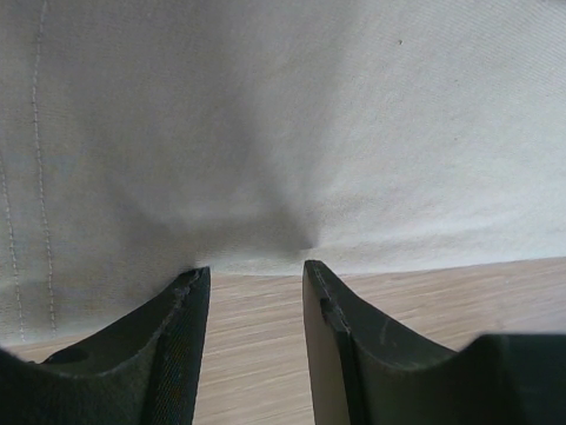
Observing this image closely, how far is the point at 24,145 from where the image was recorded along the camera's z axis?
0.338ft

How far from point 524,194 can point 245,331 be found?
4.97 inches

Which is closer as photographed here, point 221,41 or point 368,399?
point 368,399

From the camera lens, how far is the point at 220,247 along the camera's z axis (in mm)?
148

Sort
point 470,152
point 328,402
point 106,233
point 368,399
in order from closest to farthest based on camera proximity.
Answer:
point 368,399 → point 328,402 → point 106,233 → point 470,152

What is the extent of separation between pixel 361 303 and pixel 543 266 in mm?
206

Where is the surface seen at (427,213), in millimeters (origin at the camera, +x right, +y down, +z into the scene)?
(51, 0, 166)

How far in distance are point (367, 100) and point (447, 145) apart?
1.42 inches

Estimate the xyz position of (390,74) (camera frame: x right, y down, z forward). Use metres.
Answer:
(0.028, -0.036, 0.120)

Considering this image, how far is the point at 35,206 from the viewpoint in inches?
4.52

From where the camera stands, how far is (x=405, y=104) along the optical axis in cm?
12.7

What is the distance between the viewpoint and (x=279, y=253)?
0.159m

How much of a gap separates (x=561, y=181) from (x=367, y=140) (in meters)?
0.097

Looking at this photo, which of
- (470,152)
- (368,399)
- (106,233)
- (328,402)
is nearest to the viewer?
(368,399)

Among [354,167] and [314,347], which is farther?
[354,167]

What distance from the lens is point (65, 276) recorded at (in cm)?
13.3

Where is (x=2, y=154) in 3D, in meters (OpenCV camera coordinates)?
(-0.064, -0.013, 0.103)

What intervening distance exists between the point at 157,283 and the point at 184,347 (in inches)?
2.05

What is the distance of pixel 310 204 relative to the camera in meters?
0.145

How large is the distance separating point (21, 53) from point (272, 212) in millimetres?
80

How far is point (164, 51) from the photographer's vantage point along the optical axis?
0.321 feet

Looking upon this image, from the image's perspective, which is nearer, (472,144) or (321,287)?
(321,287)

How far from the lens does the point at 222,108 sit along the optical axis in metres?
0.113
